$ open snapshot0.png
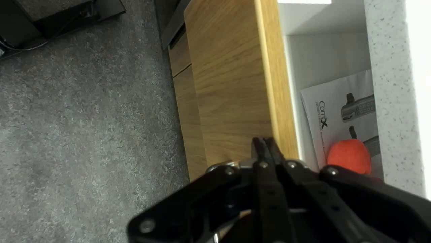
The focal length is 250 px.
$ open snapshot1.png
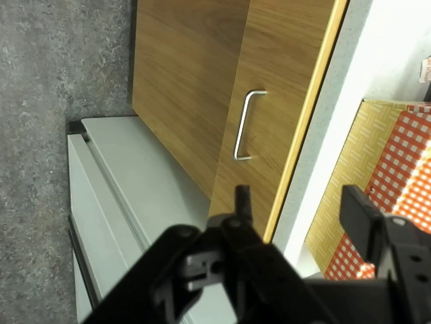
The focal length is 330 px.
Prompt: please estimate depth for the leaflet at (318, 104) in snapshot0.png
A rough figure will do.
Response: About 33 centimeters.

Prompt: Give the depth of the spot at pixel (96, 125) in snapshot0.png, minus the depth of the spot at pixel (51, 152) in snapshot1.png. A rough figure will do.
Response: -23 centimeters.

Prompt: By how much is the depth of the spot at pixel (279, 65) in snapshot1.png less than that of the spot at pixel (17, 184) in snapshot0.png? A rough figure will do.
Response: 37 centimeters.

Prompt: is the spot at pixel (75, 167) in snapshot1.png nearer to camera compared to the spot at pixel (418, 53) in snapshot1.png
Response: No.

